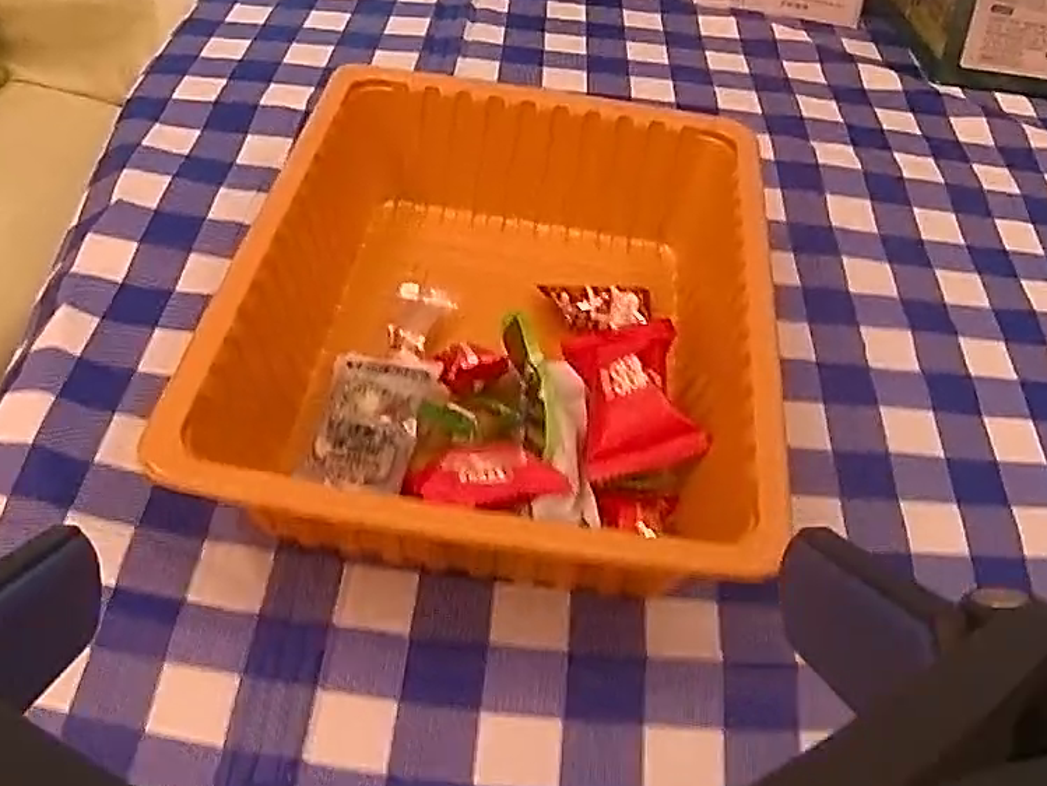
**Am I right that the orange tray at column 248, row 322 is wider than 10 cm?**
Yep

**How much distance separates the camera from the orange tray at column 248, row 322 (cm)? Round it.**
Looks like 40 cm.

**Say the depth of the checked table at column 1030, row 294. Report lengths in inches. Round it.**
It's 20 in away.

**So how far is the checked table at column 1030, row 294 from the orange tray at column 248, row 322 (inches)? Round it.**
Close to 16 in.

